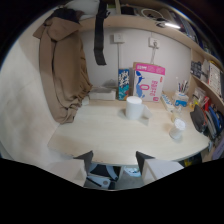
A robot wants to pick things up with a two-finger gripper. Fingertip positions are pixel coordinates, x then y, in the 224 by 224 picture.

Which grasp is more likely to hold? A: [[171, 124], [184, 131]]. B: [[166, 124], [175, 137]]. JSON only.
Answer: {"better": "A", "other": "misses"}

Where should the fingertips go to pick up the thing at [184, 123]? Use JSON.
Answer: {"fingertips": [[172, 122], [184, 131]]}

